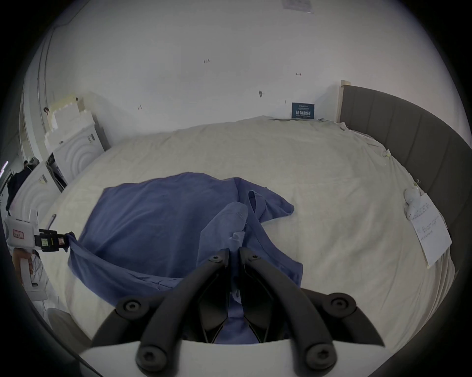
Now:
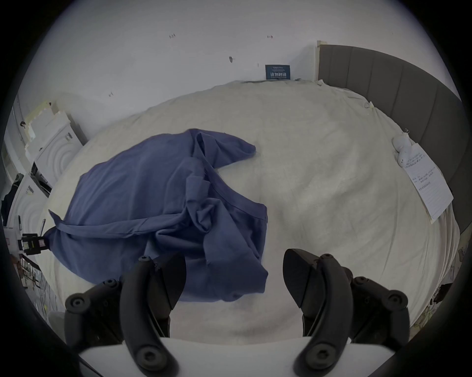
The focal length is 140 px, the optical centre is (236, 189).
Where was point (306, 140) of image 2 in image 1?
[333, 199]
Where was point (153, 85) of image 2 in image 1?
[183, 107]
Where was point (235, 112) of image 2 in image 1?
[270, 160]
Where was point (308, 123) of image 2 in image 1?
[335, 180]
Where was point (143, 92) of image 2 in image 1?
[172, 112]
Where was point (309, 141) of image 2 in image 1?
[336, 201]
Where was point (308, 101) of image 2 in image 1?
[334, 151]
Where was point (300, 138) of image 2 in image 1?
[328, 197]
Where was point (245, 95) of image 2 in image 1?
[276, 137]
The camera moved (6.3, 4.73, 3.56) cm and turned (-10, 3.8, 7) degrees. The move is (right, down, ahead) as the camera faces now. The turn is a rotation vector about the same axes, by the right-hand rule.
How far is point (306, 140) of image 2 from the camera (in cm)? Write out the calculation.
In image 1: (333, 199)
Lens distortion: too large to triangulate
Depth ≈ 24.4 cm
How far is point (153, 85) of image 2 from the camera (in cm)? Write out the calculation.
In image 1: (183, 107)
Lens distortion: too large to triangulate
Depth ≈ 71.1 cm
